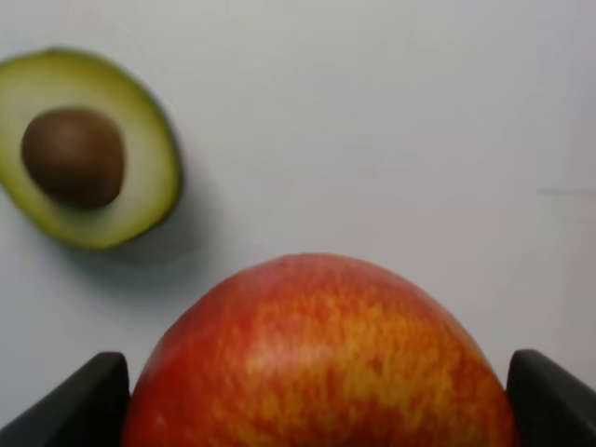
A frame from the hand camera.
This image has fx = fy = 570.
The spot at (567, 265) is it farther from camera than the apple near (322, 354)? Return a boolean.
True
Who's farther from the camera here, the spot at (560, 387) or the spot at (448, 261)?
The spot at (448, 261).
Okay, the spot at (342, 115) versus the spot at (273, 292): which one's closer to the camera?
The spot at (273, 292).
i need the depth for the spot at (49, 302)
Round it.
23 cm.
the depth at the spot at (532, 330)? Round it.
23 cm.
